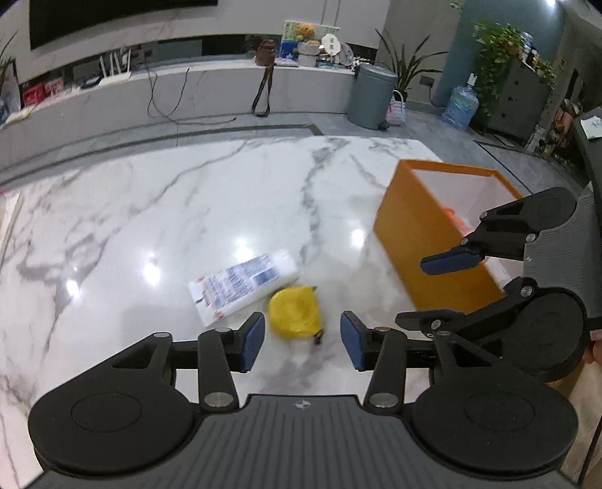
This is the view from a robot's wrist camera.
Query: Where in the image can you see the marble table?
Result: x=150, y=225
